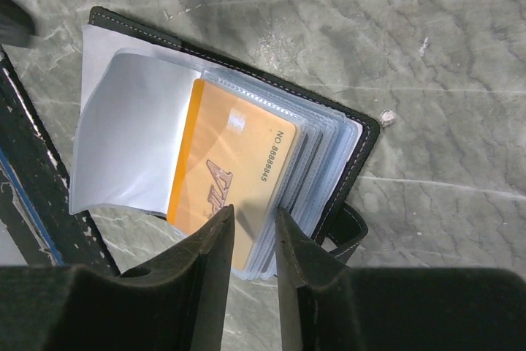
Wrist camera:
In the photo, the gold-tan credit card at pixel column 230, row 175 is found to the left of the gripper.
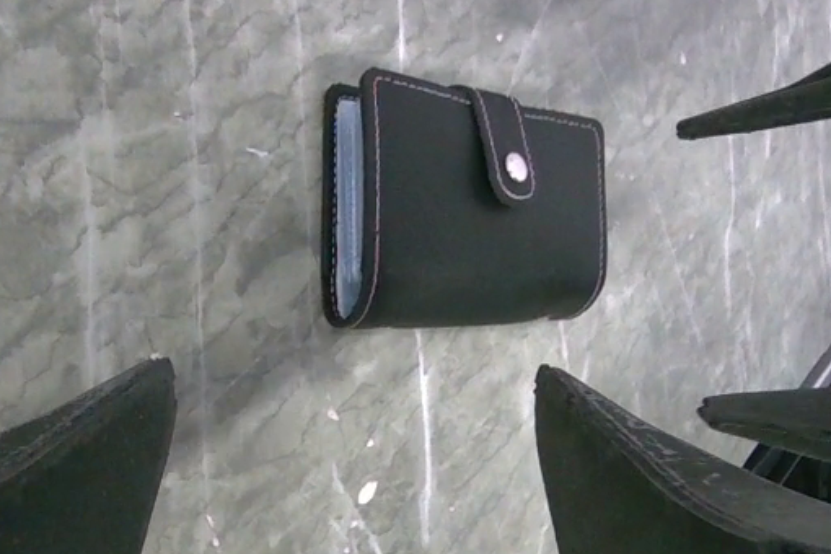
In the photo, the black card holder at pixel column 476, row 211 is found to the right of the gripper.
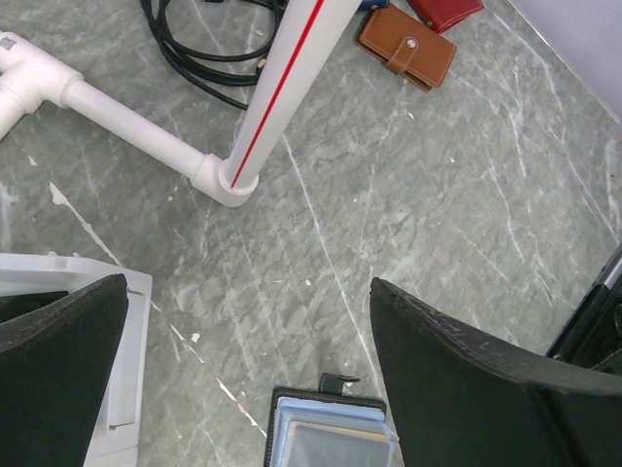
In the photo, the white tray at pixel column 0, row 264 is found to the left of the gripper.
